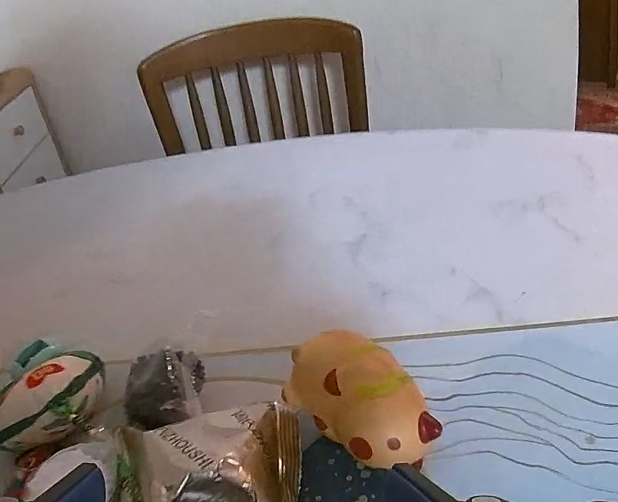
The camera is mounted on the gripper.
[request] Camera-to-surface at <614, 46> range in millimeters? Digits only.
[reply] 2443
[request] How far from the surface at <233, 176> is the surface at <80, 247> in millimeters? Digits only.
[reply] 155
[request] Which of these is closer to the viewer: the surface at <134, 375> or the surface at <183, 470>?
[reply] surface at <183, 470>
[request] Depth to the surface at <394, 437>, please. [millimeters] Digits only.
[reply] 215
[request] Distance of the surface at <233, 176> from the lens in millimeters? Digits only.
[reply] 499
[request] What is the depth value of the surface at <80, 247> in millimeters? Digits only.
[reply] 444
